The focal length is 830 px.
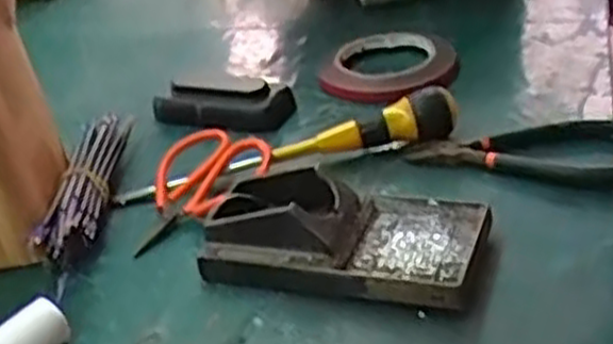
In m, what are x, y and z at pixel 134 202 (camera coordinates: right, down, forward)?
(-0.118, 0.021, 0.580)

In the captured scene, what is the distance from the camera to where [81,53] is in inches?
35.28

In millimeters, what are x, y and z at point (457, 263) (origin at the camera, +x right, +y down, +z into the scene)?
(84, 51, 460)

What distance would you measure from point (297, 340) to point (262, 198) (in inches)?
4.27

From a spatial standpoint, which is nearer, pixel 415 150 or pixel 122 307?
pixel 122 307

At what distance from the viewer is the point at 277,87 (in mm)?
655

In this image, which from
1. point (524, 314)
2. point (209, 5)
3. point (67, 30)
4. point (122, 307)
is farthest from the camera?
point (209, 5)

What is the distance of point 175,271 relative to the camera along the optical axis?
0.516 metres

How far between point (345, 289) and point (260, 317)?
4.9cm

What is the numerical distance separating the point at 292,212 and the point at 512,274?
0.429 ft

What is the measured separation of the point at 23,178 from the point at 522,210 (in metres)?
0.308

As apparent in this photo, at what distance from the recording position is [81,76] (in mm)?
873

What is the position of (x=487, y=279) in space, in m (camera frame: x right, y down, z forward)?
(0.103, 0.061, 0.467)

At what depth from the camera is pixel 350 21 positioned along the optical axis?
33.81 inches

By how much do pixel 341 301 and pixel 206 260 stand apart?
0.085 meters

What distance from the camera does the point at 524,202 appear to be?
51.4cm

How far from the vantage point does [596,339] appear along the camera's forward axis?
41.8cm

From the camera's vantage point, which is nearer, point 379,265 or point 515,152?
point 379,265

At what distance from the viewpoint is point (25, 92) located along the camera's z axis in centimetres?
55.3

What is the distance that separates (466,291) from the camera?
1.482 feet

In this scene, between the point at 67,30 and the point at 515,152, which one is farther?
the point at 67,30

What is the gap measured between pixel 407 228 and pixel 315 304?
75 millimetres

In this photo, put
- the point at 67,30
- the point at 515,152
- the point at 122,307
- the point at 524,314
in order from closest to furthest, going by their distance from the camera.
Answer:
the point at 524,314 → the point at 122,307 → the point at 515,152 → the point at 67,30
